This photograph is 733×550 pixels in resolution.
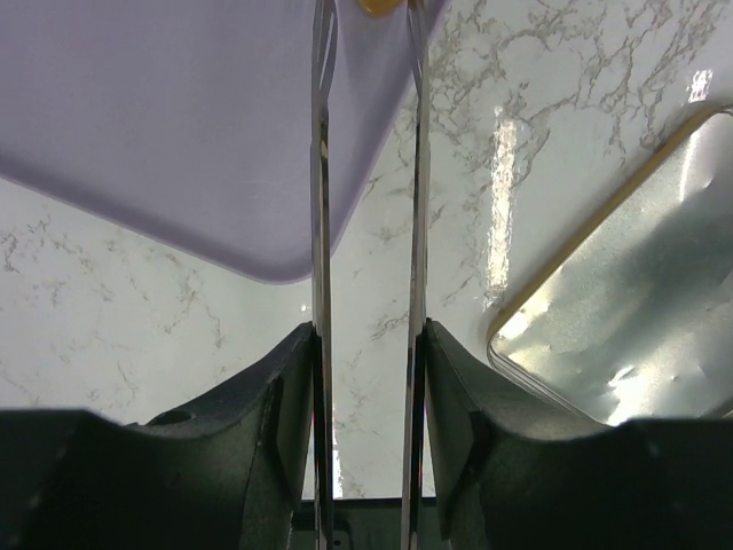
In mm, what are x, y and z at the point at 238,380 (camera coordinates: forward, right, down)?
(95, -28, 22)

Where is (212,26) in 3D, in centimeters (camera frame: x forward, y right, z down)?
(20.5, -7.4, -11.5)

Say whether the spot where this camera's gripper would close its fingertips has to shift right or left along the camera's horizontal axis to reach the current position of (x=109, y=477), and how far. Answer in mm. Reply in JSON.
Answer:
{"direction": "left", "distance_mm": 21}

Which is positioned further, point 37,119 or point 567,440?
point 37,119

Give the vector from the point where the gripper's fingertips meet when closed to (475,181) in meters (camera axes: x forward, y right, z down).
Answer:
(0.087, 0.056, -0.069)

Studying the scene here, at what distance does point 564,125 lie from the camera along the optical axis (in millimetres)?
225

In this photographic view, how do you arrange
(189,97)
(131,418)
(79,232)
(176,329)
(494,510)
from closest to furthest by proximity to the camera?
(494,510), (189,97), (79,232), (176,329), (131,418)

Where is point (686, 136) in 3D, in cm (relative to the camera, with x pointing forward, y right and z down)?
(22.3, 15.8, -7.0)

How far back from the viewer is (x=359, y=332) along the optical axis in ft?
0.90

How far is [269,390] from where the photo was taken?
0.09 meters

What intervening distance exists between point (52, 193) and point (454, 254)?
0.712 ft

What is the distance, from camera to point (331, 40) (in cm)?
20.7

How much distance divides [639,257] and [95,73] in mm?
299

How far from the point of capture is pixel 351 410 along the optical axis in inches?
11.82

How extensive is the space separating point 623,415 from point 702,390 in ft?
0.17

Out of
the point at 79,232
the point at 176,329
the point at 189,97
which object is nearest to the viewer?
the point at 189,97

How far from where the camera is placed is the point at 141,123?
0.22 meters

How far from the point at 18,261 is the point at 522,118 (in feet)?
0.95

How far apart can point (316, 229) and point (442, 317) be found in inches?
3.62

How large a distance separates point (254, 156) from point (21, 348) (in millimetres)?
200

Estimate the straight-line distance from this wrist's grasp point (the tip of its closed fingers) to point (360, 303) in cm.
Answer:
11.8

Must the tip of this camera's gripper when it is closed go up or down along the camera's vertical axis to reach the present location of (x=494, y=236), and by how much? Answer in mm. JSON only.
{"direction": "up", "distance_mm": 41}

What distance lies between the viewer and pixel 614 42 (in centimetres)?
21.0

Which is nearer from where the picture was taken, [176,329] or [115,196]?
[115,196]

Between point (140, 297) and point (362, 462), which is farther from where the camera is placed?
point (362, 462)

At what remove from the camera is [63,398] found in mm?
296

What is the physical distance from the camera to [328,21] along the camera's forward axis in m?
0.20
